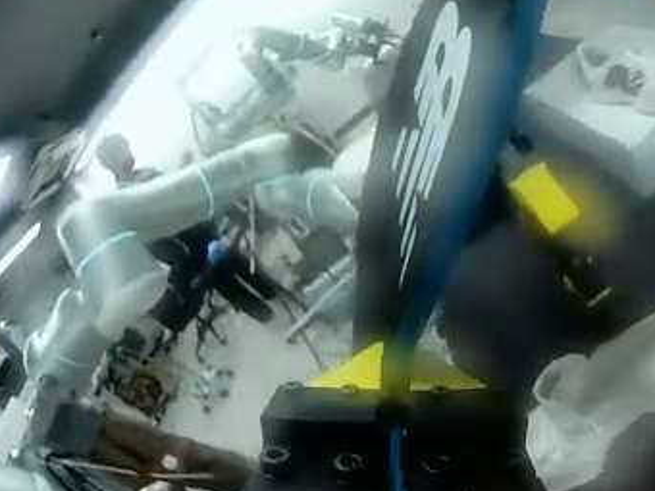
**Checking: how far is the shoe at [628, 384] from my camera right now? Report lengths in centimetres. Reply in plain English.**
28.0 cm, roughly.

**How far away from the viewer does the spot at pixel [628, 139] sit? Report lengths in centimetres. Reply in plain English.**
I'd estimate 54.8 cm.

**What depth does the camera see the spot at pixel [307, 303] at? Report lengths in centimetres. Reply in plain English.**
That's 227.8 cm.

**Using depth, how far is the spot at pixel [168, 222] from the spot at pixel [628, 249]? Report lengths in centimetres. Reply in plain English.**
approx 70.9 cm

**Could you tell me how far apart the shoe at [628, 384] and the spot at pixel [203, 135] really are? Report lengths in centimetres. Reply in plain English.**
roughly 208.0 cm

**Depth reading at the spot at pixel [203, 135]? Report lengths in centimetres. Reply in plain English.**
201.0 cm from the camera.

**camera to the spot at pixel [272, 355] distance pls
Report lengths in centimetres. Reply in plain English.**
Somewhere near 278.5 cm.

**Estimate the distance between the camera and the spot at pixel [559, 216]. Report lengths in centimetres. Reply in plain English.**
I'd estimate 19.3 cm.

